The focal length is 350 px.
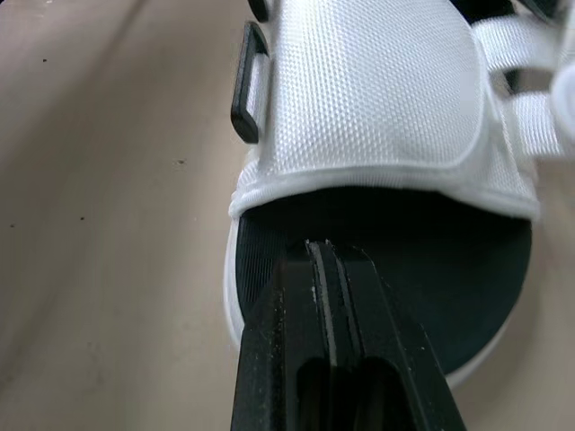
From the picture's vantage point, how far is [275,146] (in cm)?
9.3

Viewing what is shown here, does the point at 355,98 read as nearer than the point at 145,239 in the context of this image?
Yes

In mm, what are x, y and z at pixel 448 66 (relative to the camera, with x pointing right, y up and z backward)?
(48, 44, -103)

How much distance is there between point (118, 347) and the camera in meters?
0.115

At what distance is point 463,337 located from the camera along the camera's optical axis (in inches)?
3.59

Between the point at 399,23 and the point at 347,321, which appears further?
the point at 399,23

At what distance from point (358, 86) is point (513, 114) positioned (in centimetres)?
5.7

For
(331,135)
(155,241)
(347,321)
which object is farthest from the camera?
(155,241)

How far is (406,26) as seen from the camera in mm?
104

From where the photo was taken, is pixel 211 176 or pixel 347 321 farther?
pixel 211 176

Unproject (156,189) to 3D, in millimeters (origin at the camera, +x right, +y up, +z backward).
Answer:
(-58, 11, -154)

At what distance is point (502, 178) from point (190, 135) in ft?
0.443

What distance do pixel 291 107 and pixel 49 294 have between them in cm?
11.0

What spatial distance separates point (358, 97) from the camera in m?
0.091

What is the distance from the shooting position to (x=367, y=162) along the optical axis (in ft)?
0.284

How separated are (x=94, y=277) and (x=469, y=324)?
0.126m

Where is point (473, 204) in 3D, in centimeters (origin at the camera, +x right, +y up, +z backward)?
(5.3, 0.3, -9.9)

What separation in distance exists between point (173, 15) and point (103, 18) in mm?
43

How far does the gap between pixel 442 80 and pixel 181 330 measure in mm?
114

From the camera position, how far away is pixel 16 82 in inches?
7.25

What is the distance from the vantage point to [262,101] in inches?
3.77

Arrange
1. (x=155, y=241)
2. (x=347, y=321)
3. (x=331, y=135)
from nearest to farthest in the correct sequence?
(x=347, y=321)
(x=331, y=135)
(x=155, y=241)

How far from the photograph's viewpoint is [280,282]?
64 mm
